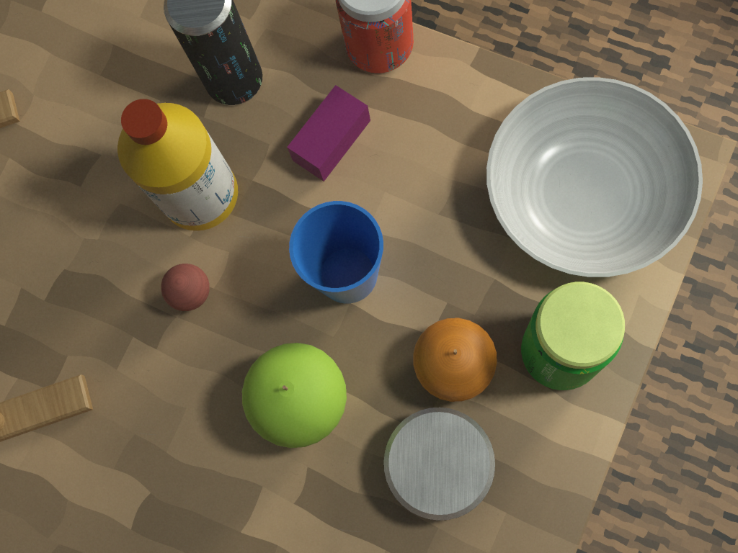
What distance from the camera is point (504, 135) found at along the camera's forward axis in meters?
0.760

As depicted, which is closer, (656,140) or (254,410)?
(254,410)

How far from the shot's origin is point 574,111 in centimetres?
78.0

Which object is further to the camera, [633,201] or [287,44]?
[287,44]

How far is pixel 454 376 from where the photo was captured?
0.696m

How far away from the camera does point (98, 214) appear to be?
813mm

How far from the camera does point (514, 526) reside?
72.0 centimetres

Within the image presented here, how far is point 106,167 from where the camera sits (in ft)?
2.702

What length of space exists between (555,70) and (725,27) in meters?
0.338

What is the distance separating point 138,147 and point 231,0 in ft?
0.453

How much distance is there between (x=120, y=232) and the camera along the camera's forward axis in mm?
807

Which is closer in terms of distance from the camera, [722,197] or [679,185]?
[679,185]

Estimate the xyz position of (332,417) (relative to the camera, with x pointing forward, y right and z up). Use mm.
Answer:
(699, -28, -107)

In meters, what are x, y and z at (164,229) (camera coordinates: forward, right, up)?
(0.805, -0.178, 0.041)

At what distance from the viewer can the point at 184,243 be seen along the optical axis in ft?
2.624

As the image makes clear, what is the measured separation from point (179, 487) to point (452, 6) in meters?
1.343

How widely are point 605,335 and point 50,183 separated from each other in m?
0.501
